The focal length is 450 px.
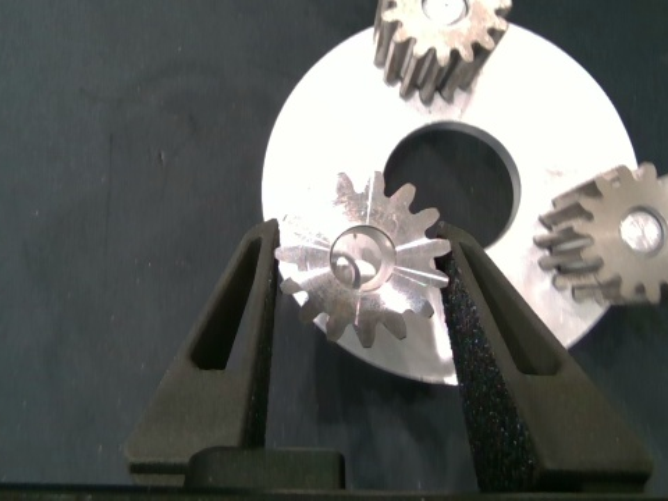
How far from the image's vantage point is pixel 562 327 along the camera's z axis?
6.35 inches

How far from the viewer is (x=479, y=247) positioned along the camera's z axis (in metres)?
0.11

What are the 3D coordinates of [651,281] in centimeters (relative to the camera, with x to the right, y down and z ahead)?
(9.3, 0.9, 13.5)

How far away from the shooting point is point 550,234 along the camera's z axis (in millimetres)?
156

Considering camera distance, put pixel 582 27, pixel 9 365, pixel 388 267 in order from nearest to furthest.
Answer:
pixel 388 267 < pixel 9 365 < pixel 582 27

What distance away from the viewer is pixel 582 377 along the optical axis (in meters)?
0.08

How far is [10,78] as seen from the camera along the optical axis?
0.17 metres

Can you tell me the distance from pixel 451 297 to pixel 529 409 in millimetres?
41

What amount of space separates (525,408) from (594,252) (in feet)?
0.27

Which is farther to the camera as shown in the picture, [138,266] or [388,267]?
[138,266]

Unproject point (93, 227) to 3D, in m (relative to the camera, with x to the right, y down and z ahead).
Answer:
(-0.091, -0.009, 0.168)

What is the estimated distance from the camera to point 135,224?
16.8 cm

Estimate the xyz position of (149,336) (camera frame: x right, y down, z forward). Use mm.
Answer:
(-68, 31, 163)

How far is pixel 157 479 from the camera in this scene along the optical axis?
6.3 cm

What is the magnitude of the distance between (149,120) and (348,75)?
79 mm

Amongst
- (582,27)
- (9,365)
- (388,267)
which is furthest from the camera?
(582,27)

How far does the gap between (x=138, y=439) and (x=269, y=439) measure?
0.341ft

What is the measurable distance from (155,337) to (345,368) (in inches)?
2.79

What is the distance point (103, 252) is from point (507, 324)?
0.470 ft

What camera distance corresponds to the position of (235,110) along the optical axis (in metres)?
0.18

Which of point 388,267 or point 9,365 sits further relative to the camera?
point 9,365

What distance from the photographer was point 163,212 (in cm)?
16.9
